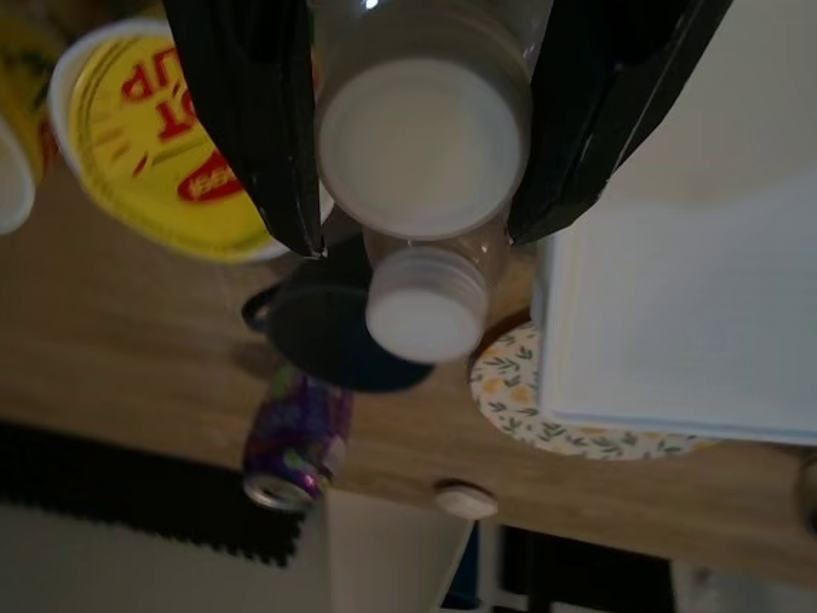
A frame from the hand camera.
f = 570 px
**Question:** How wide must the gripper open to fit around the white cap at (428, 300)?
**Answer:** 2.9 cm

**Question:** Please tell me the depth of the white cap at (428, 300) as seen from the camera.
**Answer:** 13.5 cm

